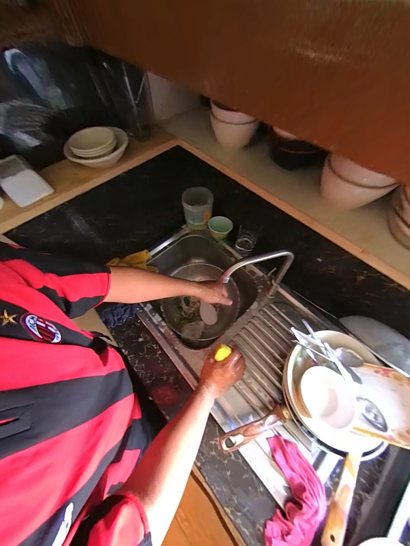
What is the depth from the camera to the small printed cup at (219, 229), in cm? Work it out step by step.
Edges: (207, 226), (233, 226)
Physical size across the view ~ 10.1 cm
Apparent size = 233 - 207 = 26 px
Focal length ~ 180 px
Distance from the camera = focal length * physical size / apparent size = 180 * 10.1 / 26 = 69.9 cm
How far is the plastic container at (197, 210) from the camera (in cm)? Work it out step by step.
Edges: (197, 186), (197, 229)
Physical size across the view ~ 16.6 cm
Apparent size = 229 - 186 = 43 px
Distance from the camera = focal length * physical size / apparent size = 180 * 16.6 / 43 = 69.5 cm
